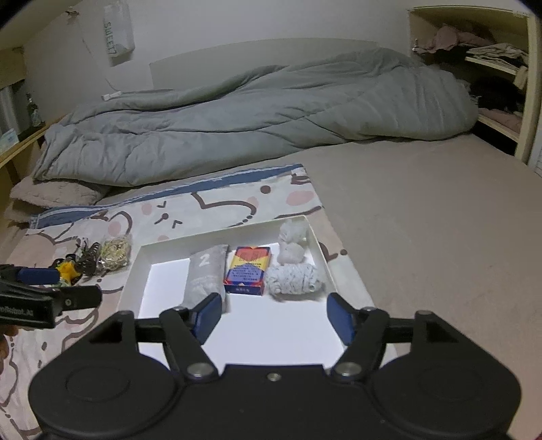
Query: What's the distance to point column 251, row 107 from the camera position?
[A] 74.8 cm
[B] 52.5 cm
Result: A
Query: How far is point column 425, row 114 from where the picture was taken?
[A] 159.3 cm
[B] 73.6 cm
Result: B
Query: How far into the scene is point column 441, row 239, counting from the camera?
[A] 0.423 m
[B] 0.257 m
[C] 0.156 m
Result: A
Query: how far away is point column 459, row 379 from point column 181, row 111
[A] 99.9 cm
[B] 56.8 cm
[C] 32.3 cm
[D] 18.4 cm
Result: A
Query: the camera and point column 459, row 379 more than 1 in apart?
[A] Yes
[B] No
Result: A
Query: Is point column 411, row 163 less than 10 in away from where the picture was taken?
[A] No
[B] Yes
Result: A
